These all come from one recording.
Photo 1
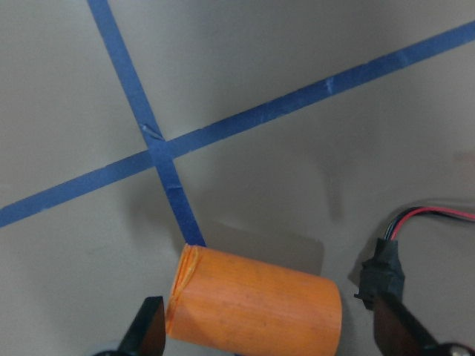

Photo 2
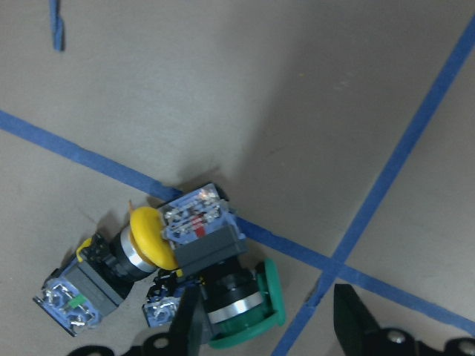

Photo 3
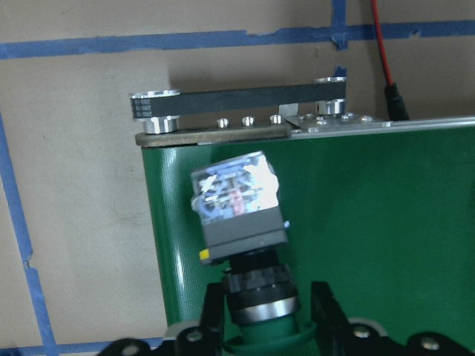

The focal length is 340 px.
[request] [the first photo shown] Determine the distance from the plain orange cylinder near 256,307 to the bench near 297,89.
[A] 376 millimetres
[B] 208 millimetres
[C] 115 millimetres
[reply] C
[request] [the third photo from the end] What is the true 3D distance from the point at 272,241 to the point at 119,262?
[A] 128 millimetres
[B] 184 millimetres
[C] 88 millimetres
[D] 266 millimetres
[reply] C
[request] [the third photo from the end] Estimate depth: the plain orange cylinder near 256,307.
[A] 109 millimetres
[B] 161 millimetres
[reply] B
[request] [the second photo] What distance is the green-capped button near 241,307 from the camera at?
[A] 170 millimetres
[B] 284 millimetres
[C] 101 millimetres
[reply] A
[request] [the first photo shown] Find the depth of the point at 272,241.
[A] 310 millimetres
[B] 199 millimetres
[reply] B
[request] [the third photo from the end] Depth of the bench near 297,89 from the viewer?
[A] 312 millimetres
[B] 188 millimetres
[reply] B
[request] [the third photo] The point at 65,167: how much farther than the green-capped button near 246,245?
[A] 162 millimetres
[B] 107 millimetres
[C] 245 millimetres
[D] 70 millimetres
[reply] B
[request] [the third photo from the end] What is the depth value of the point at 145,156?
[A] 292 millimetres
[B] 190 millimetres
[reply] B
